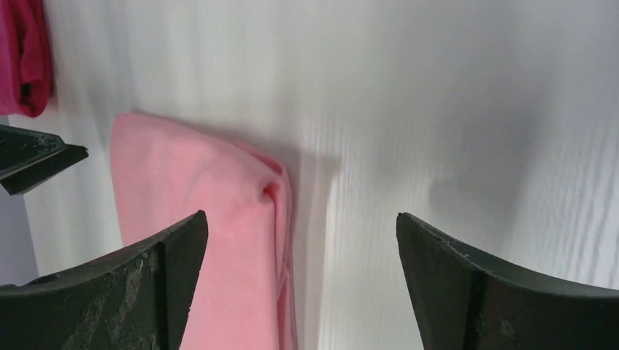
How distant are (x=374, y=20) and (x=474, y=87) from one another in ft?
0.214

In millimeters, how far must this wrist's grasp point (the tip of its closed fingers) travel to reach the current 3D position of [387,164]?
65

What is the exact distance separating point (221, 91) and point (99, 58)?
19.8cm

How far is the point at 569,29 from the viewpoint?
129mm

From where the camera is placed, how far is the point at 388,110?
6.95 inches

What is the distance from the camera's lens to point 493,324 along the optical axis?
73 millimetres

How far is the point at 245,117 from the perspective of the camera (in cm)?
23.6

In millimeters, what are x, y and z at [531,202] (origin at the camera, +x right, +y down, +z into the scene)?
(104, 12, 146)

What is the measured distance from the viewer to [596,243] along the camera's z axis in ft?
0.446

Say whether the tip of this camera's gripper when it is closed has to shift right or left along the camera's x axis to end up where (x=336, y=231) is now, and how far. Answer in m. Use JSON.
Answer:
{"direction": "right", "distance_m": 0.022}

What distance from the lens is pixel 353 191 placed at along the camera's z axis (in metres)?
0.197

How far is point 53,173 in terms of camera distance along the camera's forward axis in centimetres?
33.5

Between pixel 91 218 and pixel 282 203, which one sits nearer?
pixel 282 203

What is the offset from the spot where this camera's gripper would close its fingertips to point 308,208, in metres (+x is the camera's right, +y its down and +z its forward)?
(0.003, 0.001, 0.069)

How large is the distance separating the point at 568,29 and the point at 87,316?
7.49 inches

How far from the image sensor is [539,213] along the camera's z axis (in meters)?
0.146

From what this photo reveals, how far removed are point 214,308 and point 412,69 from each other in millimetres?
235

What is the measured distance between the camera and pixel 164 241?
10.3 centimetres

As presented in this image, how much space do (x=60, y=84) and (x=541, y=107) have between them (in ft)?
1.685

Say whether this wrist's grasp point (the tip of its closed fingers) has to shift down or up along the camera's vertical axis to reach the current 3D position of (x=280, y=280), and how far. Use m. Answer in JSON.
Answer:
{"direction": "down", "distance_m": 0.049}

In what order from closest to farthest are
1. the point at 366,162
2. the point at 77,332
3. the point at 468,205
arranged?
the point at 77,332
the point at 468,205
the point at 366,162

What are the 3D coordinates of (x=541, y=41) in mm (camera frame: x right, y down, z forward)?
(100, -59, 135)

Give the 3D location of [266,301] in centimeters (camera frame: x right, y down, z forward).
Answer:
(-3.0, 8.6, 21.8)

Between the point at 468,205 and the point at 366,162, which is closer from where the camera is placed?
the point at 468,205

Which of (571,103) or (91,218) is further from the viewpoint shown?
(91,218)

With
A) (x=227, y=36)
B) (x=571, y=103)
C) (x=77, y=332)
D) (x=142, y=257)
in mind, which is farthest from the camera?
(x=227, y=36)

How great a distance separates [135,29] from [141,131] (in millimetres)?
99
